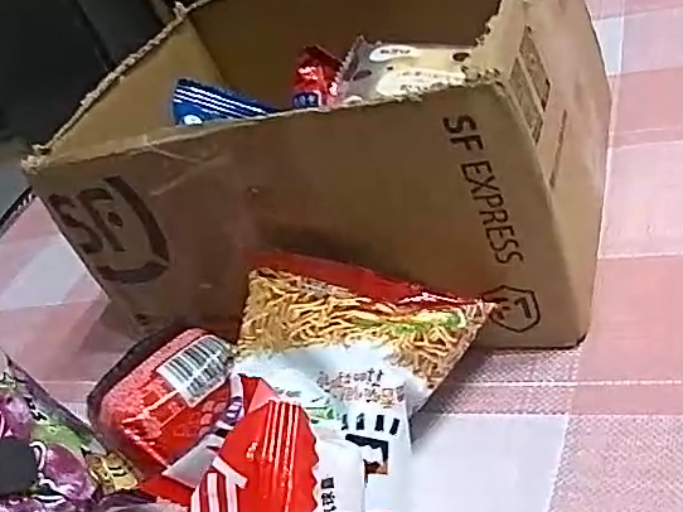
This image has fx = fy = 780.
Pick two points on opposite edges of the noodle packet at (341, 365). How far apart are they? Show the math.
Physical size ≈ 6.1 cm
Edge pixels: (243, 318), (423, 404)
Size in the image = √((423 − 243)² + (404 − 318)²) = 199 px
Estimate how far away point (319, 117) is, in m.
0.205
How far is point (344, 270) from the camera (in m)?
0.239
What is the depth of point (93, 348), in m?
0.376
